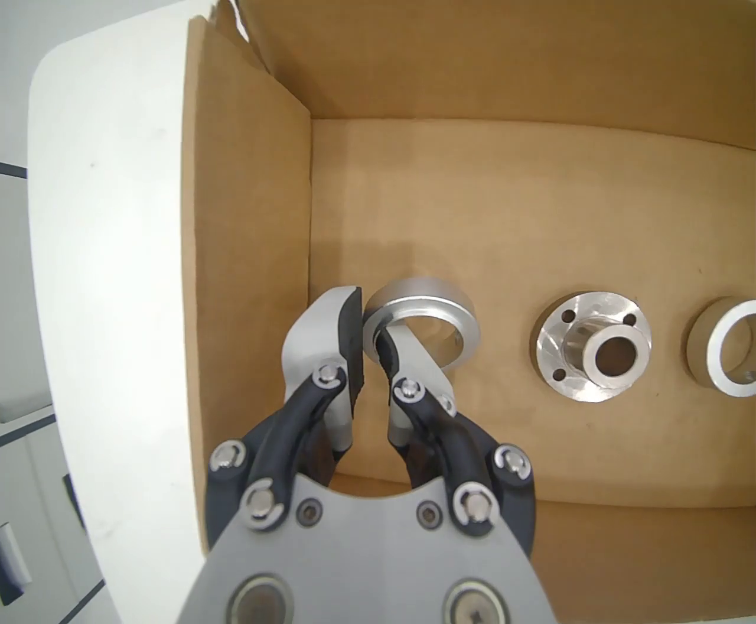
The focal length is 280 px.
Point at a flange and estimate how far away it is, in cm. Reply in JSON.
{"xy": [594, 338], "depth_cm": 12.0}
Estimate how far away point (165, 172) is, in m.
0.167
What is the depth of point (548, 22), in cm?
8.7
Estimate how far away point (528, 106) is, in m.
0.122
